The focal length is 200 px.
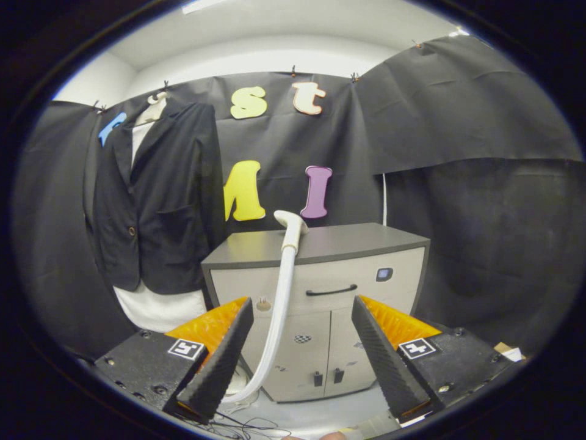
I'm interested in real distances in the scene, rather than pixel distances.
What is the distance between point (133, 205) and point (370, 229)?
70.6cm

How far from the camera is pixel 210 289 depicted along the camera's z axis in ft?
1.197

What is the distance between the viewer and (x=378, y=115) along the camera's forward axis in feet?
2.658

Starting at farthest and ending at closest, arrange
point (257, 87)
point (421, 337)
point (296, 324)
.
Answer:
point (257, 87) → point (296, 324) → point (421, 337)

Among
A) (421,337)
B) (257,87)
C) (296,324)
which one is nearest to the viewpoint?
(421,337)

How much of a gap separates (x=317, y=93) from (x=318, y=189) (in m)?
0.635

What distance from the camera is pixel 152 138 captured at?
0.395 m

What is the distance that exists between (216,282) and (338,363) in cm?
45.5

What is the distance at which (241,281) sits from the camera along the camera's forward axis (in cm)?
37.0

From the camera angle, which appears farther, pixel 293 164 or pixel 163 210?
pixel 293 164

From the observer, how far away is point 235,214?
89.1 centimetres

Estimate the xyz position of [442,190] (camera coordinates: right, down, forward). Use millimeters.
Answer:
(569, -138, 601)

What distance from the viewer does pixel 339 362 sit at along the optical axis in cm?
43.4

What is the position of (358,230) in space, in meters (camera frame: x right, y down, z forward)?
(0.209, 0.036, 0.619)

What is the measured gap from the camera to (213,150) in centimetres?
46.9

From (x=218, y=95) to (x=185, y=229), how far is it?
921 millimetres

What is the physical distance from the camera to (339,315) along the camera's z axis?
40.9cm

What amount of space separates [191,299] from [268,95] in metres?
1.100

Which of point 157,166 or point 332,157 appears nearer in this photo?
point 157,166

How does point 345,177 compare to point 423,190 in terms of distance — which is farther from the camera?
point 345,177

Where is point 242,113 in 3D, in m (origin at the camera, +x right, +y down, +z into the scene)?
(-0.264, -0.624, 0.863)

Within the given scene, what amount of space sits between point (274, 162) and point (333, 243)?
608mm

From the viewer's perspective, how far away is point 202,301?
0.430 m
